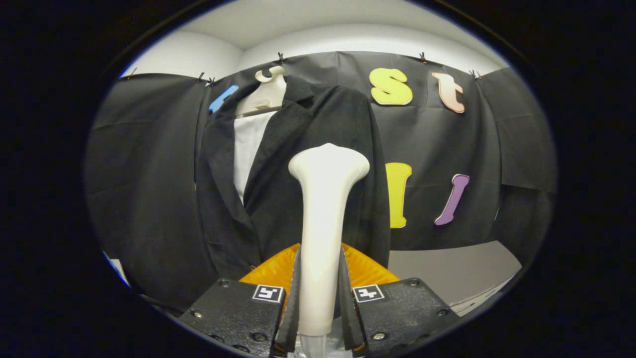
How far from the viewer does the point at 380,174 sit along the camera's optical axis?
0.24 meters

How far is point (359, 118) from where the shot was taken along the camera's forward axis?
0.790ft

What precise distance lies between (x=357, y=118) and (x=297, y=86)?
0.438ft

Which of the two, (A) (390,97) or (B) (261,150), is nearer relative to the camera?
(B) (261,150)

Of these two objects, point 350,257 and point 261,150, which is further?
point 261,150

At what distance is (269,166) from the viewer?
239 millimetres

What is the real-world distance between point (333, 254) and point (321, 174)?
80 mm

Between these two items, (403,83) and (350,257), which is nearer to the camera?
(350,257)

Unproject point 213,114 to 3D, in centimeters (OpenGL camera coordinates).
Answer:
(-24.8, 17.4, -27.0)

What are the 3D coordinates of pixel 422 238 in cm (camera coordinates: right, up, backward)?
(47.0, -31.3, -60.0)

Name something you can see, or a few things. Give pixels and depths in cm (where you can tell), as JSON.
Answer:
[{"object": "white hanger", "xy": [266, 92]}, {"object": "dark jacket", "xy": [278, 199], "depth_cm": 24.7}, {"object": "white garment steamer", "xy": [323, 223], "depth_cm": 12.5}]

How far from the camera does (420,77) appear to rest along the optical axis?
48.7 cm

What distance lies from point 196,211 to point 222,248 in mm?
686

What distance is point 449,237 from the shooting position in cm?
56.1

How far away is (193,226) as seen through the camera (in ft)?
2.19

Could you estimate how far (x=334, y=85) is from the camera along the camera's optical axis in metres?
0.25

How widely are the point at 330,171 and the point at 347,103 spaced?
17.6cm

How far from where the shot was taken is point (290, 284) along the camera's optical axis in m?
0.08
